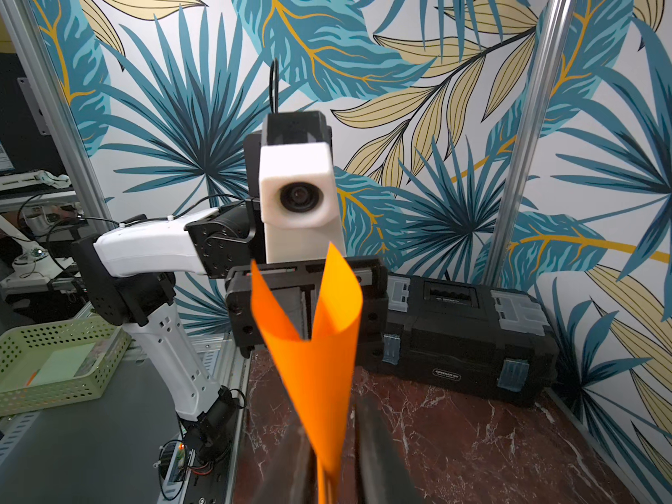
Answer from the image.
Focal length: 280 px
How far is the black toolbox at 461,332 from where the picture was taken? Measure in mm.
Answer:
607
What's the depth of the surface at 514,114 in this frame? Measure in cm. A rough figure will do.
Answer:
67
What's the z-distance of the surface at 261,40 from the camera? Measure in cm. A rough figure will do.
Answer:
54
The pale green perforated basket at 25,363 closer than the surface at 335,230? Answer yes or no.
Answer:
no
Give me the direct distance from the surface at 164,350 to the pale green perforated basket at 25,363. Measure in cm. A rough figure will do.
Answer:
67
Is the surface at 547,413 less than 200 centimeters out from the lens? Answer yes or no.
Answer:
yes
